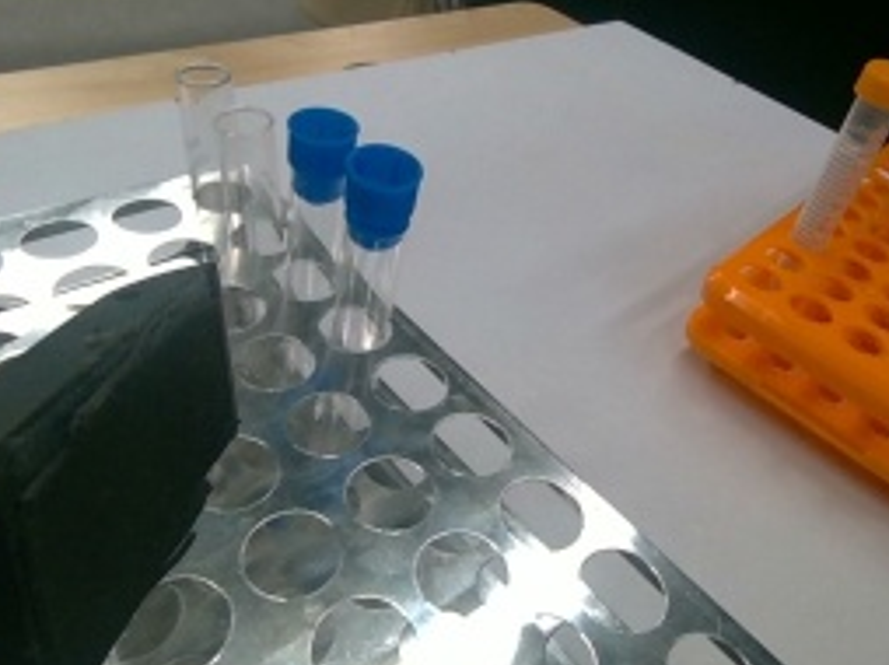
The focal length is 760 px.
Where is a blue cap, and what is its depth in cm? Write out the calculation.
Position in the image: (320, 127)
Edges: (323, 110), (323, 201)
Size in the image = 201 - 110 = 91 px
Actual size ≈ 2.2 cm
Depth = focal length × actual size / size in the image = 760 × 2.2 / 91 = 18.4 cm
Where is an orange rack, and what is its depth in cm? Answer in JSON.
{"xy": [848, 327], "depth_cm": 29.0}
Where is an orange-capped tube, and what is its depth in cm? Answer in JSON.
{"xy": [887, 85], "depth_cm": 27.6}
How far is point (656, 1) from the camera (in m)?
1.389
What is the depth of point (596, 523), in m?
0.168
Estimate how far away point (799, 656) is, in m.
0.231
